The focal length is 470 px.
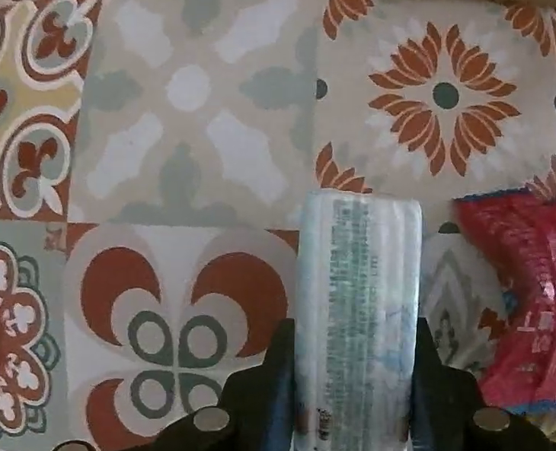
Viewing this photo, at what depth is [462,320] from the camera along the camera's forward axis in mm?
149

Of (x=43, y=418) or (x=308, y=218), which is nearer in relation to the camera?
(x=308, y=218)

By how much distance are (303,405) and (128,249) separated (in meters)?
0.10

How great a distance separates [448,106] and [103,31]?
0.14 meters

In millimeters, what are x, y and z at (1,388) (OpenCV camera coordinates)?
(-121, 69, 167)

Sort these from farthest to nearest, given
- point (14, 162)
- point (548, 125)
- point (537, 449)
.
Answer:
point (14, 162)
point (548, 125)
point (537, 449)

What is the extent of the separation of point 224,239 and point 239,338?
34 mm

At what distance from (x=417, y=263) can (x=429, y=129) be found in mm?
80

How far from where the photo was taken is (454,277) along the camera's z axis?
0.15 m

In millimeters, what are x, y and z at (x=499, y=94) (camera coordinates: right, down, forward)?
(80, -49, 153)

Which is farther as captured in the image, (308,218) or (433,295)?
(433,295)

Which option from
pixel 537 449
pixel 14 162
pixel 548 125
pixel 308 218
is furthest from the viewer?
pixel 14 162

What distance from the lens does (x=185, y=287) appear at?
161mm

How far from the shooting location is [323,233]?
0.311ft

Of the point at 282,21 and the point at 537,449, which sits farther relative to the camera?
the point at 282,21

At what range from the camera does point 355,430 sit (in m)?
0.09

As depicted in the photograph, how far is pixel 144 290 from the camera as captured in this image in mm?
162

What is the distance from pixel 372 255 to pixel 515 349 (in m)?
0.06

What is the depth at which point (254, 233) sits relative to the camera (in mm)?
159

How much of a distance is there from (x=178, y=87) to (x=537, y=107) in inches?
5.30

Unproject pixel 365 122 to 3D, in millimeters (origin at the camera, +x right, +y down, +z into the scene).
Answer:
(30, -36, 158)

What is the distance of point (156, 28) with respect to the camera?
0.557 ft

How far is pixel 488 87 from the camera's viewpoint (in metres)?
0.15
